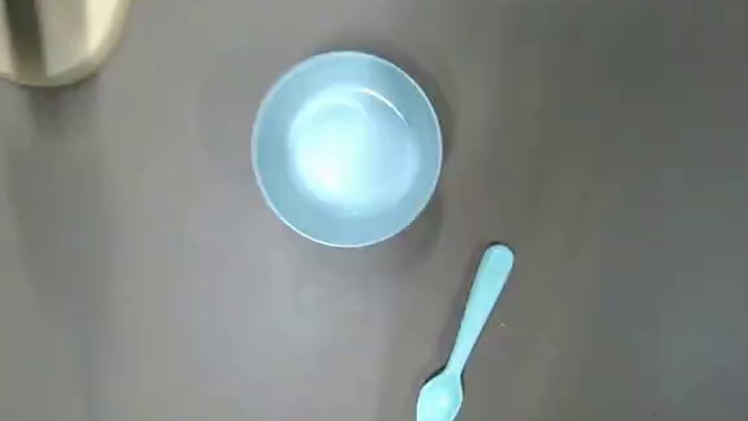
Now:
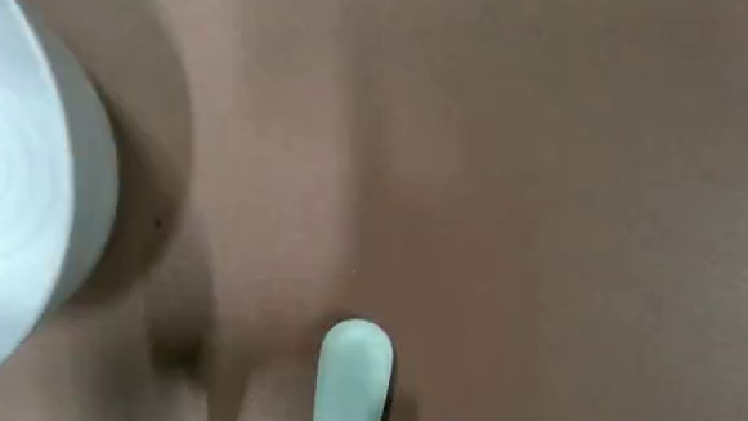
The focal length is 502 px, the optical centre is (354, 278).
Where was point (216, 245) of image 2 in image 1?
[449, 204]
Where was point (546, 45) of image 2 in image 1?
[607, 146]
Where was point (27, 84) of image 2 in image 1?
[392, 125]
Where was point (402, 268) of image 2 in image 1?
[525, 228]
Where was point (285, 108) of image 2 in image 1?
[493, 153]
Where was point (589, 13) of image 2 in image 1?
[628, 137]
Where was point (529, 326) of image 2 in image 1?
[574, 262]
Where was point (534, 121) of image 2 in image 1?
[595, 177]
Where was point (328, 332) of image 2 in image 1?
[488, 249]
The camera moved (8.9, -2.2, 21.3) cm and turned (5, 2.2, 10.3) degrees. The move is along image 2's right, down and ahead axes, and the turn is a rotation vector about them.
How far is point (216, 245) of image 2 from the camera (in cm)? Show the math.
In image 1: (449, 204)
Lens distortion: small
Without the rotation = (449, 204) rotated by (-5, -2.2, -10.3) degrees = (418, 235)
Disparity in x = 418 − 216 = 202 px
Pixels from centre = 418 − 354 = 64 px
Depth = (focal length × move right − pixels from centre × move ahead) / disparity = (502 × 8.9 − 64 × 21.3) / 202 = (4467.8 − 1363.2) / 202 = 3104.6 / 202 = 15.4 cm
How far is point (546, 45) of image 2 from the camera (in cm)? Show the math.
In image 1: (607, 146)
Lens distortion: small
Without the rotation = (607, 146) rotated by (-5, -2.2, -10.3) degrees = (556, 154)
Disparity in y = 154 − 45 = 109 px
Pixels from centre = 154 − 278 = -124 px
Depth = (focal length × move down − pixels from centre × move ahead) / disparity = (502 × (-2.2) − (-124) × 21.3) / 109 = (-1104.4 − (-2641.2)) / 109 = 1536.8 / 109 = 14.1 cm
